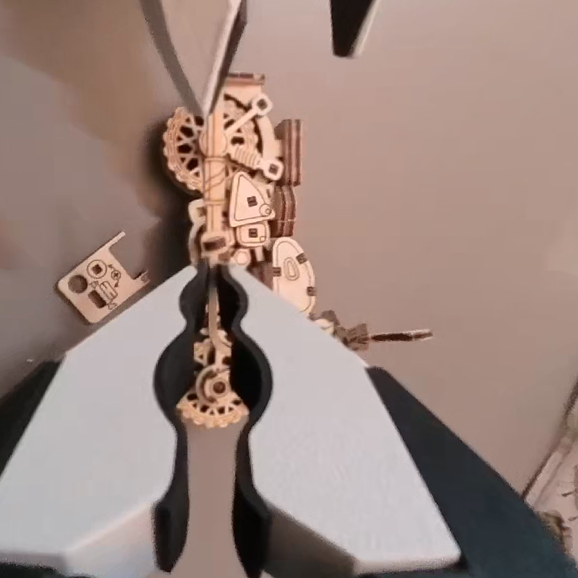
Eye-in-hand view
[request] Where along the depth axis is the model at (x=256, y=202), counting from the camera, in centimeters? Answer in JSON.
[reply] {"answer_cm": 18}
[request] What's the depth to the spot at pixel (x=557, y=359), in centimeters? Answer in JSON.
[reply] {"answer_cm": 31}
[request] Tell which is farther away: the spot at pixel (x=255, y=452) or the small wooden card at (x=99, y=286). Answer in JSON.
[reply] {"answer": "small wooden card at (x=99, y=286)"}
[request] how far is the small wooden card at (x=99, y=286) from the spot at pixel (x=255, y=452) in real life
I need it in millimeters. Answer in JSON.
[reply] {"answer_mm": 135}
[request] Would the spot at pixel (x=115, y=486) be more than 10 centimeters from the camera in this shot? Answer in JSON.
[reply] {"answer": false}
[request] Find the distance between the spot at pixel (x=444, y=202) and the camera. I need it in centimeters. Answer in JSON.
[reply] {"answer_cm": 25}
